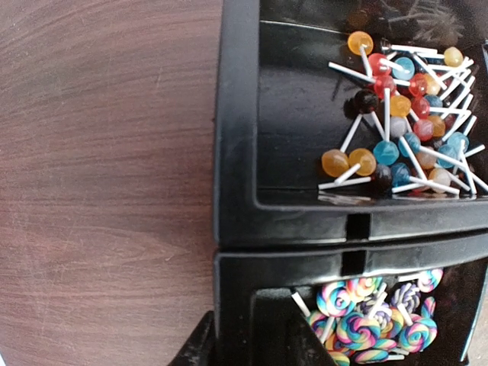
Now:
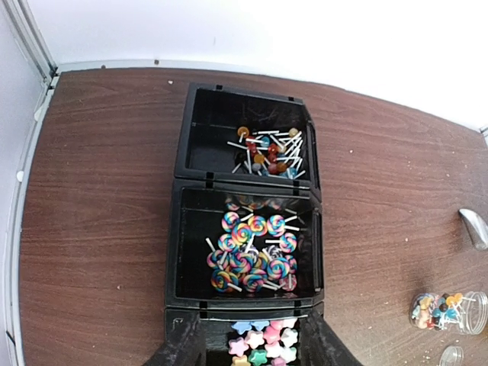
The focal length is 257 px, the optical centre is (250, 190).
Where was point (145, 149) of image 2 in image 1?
[134, 92]
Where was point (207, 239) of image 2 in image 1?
[294, 295]
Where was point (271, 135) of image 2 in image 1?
[416, 55]
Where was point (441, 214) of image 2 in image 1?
out of view
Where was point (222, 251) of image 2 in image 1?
[324, 316]
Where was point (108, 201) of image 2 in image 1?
[75, 223]
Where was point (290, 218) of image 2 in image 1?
hidden
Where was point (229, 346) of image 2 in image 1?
out of view
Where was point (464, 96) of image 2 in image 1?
out of view
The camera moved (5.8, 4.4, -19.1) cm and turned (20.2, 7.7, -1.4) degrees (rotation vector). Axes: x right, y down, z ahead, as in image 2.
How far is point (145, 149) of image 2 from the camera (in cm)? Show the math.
Match in image 1: (134, 92)
Lens distortion: too large to triangulate
Depth ≈ 32.2 cm
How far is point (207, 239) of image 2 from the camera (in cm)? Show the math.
Match in image 1: (294, 295)
Lens distortion: too large to triangulate
Depth ≈ 29.9 cm
